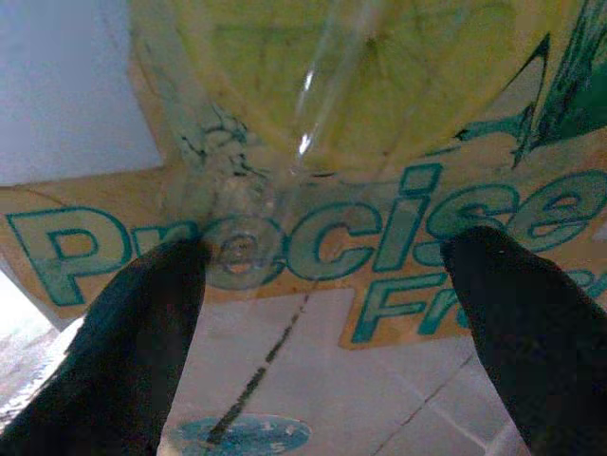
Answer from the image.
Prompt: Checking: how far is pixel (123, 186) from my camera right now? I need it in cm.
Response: The photo places pixel (123, 186) at a depth of 8.7 centimeters.

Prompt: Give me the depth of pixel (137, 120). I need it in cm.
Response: Along the camera's viewing axis, pixel (137, 120) is 7.7 centimeters out.

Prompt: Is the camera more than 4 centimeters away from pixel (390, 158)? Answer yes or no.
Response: yes

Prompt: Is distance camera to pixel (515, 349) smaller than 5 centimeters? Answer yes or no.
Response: no

